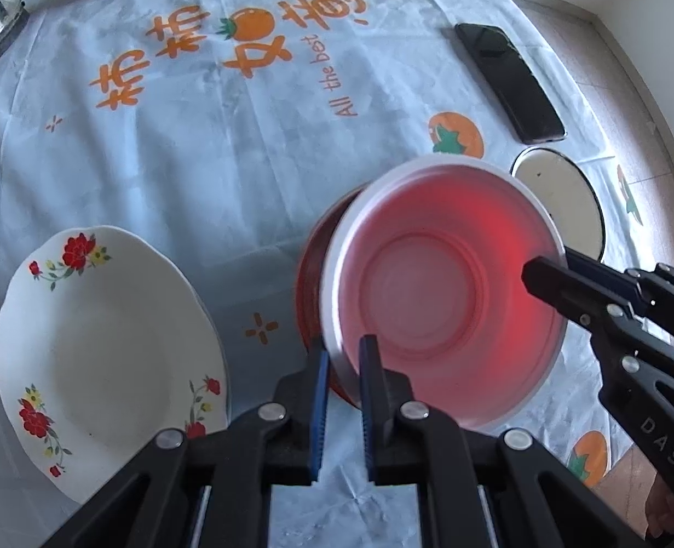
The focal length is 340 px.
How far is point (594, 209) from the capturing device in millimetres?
214

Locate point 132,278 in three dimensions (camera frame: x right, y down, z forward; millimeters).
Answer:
(-120, 3, 170)

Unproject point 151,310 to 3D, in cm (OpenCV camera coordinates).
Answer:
(-10.8, 2.2, 17.4)

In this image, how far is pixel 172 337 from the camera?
0.17 m

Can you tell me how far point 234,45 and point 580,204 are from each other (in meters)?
0.34

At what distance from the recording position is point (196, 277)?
206mm

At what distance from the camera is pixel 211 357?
160mm

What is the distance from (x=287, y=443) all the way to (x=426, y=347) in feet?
0.36

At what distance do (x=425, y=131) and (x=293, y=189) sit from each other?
0.391 ft

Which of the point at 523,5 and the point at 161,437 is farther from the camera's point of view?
the point at 523,5

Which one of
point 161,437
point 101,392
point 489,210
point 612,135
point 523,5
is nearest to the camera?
point 161,437

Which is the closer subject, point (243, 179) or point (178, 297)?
point (178, 297)

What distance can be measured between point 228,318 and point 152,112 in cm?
17.9

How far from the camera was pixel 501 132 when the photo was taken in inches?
10.35

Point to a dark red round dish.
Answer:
(311, 270)

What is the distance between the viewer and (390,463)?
67mm

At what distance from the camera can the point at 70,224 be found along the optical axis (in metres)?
0.20

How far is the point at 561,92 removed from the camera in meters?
0.29
